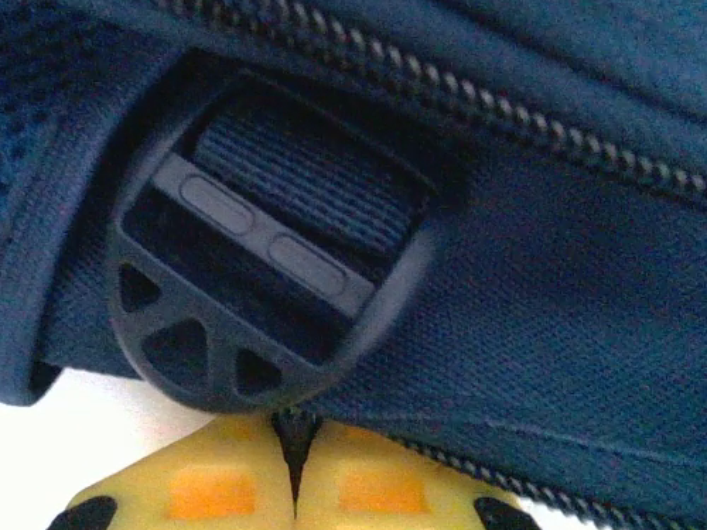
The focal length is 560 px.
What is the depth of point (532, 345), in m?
0.06
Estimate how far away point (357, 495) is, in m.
0.07
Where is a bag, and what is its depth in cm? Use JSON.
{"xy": [471, 92], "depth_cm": 5.3}
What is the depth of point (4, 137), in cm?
6.4
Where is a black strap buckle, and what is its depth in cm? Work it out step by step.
Position in the image: (291, 291)
Edges: (169, 395), (340, 122)
Span in the image = √((340 - 169)² + (395 - 122)²) = 322 px
Real span ≈ 3.5 cm
Depth = focal length · real span / span in the image = 560 · 3.5 / 322 = 6.1 cm
